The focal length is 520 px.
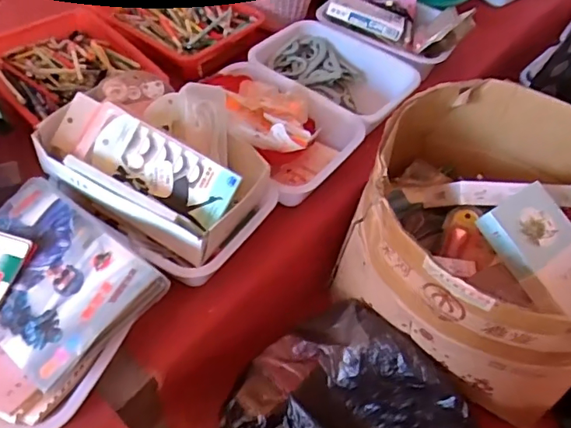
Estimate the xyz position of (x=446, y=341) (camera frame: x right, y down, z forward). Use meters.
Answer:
(0.214, 0.170, 0.685)

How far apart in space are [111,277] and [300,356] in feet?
1.070

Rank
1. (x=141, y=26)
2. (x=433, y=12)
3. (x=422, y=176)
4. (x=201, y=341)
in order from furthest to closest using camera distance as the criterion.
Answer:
(x=433, y=12), (x=141, y=26), (x=422, y=176), (x=201, y=341)

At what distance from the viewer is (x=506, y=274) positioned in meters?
0.696

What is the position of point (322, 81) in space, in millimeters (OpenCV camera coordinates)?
(71, -253, 986)

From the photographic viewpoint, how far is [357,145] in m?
0.842

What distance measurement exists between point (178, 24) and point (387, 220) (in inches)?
25.13

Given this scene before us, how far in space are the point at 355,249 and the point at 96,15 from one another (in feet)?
2.372

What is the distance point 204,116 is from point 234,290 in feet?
0.829

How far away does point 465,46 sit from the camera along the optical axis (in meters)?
1.147

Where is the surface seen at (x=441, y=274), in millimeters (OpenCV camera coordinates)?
(176, 69, 582)

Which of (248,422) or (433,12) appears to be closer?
(248,422)

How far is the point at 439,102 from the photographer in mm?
795

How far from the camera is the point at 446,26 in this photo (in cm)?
99.8

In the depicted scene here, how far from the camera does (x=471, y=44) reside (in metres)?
1.149

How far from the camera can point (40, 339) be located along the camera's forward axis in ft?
1.826

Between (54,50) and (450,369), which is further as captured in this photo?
(54,50)

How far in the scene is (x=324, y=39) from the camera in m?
1.048

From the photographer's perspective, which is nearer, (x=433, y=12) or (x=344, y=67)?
(x=344, y=67)

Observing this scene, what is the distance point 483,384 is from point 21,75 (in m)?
0.889

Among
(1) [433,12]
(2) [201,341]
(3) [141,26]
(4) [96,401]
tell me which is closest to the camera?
(4) [96,401]

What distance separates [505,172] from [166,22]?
0.703 m

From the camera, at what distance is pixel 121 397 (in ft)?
2.034
